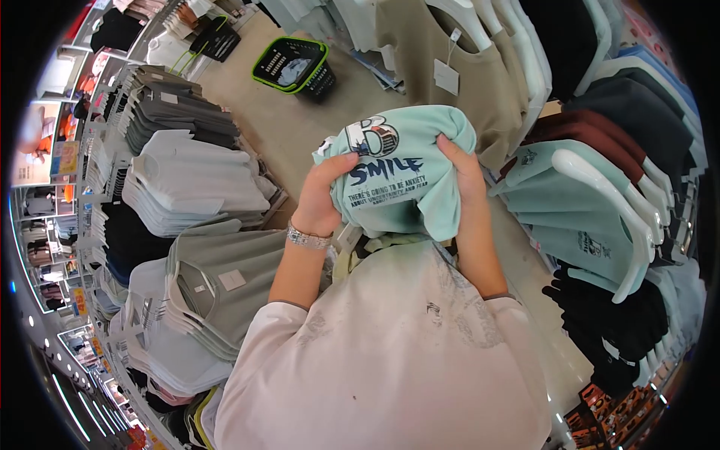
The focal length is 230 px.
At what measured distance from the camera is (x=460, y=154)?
0.244 m

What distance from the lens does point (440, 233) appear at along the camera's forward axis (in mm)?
299

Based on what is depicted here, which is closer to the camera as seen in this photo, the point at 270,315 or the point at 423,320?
the point at 423,320

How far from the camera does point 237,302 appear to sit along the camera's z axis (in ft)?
1.979

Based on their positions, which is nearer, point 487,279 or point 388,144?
point 388,144

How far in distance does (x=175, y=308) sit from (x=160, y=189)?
0.416 metres

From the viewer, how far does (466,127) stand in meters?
0.229

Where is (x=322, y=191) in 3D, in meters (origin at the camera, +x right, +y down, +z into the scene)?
(-0.044, -0.038, 0.255)

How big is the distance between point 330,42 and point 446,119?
4.248ft

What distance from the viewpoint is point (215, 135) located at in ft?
3.351

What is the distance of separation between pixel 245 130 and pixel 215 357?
5.911 ft

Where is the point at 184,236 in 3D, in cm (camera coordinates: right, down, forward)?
(-56.0, 3.3, 57.2)

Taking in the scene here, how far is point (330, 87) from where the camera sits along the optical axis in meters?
1.371

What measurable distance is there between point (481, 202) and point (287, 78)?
1652 millimetres

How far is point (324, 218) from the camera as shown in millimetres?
286

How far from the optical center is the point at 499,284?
0.334 m

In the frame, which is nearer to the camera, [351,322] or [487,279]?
[351,322]

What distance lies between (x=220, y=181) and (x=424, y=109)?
0.883 metres

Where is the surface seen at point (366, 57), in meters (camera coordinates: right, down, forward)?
(0.036, -1.144, 1.255)

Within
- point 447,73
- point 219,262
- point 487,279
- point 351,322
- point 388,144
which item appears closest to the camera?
point 388,144

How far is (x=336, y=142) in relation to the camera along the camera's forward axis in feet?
0.813

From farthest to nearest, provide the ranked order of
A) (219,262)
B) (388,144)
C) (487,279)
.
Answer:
(219,262) > (487,279) > (388,144)

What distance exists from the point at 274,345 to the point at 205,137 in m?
1.133
